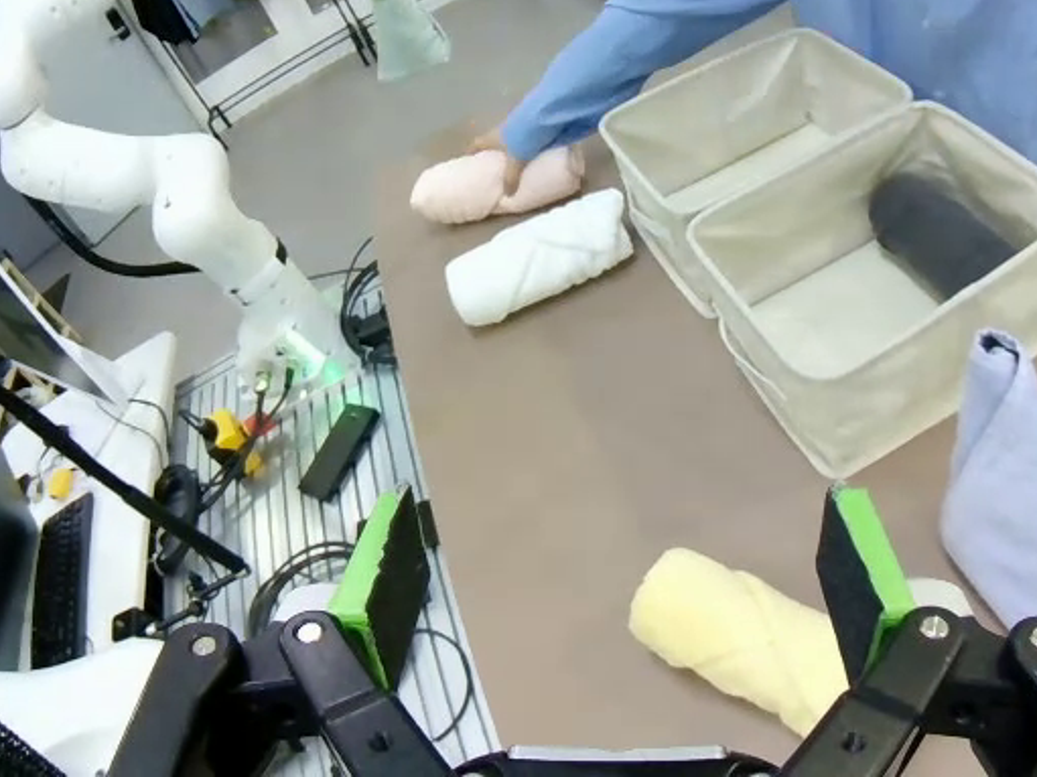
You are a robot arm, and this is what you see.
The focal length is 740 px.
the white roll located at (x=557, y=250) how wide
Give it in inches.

3.5 inches

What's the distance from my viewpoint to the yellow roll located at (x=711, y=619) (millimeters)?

463 millimeters

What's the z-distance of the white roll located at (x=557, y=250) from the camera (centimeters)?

79.2 centimeters

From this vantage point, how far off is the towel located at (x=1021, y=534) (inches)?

16.1 inches

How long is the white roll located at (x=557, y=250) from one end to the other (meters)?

0.205 meters

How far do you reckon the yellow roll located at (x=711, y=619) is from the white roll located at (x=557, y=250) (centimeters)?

44.4 centimeters

